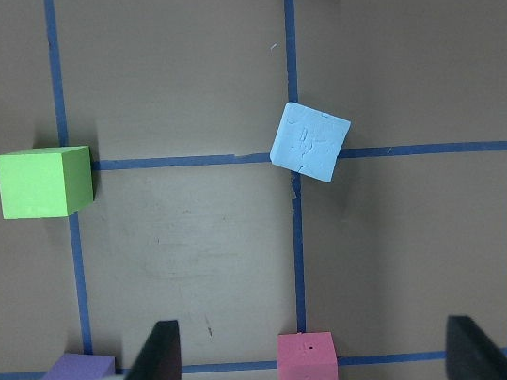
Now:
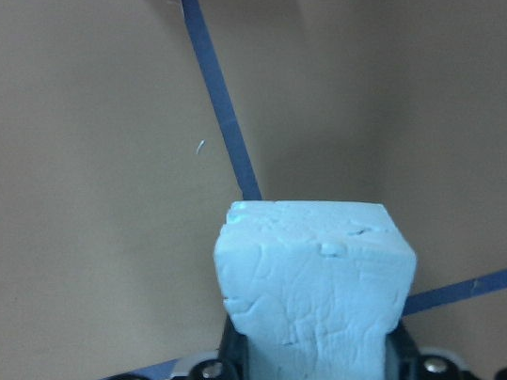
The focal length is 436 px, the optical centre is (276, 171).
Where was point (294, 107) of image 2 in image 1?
[325, 40]
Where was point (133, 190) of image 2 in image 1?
[234, 61]
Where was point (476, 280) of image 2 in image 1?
[391, 147]
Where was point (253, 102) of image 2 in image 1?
[306, 32]
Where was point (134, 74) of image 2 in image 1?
[251, 3]
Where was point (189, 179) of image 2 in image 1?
[264, 63]
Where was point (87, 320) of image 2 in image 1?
[191, 124]
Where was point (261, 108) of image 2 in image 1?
[309, 36]
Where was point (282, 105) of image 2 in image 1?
[319, 38]
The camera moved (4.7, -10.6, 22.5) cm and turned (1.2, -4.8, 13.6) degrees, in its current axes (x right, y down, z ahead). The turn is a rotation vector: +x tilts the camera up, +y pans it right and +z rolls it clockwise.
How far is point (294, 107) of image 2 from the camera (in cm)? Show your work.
Same point in image 1: (325, 40)
Lens distortion: small
Corrected for the turn = (325, 40) rotated by (-1.2, 4.8, -13.6) degrees = (330, 36)
Disparity in y = 36 - 107 = -71 px
Pixels from centre = 36 - 171 = -135 px
Depth = (focal length * move down - pixels from centre * move ahead) / disparity = (436 * (-10.6) - (-135) * 22.5) / (-71) = (-4621.6 - (-3037.5)) / (-71) = -1584.1 / (-71) = 22.3 cm
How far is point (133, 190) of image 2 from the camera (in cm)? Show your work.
Same point in image 1: (234, 61)
Lens distortion: small
Corrected for the turn = (234, 61) rotated by (-1.2, 4.8, -13.6) degrees = (247, 80)
Disparity in x = 247 - 133 = 114 px
Pixels from centre = 247 - 276 = -29 px
Depth = (focal length * move right - pixels from centre * move ahead) / disparity = (436 * 4.7 - (-29) * 22.5) / 114 = (2049.2 - (-652.5)) / 114 = 2701.7 / 114 = 23.7 cm
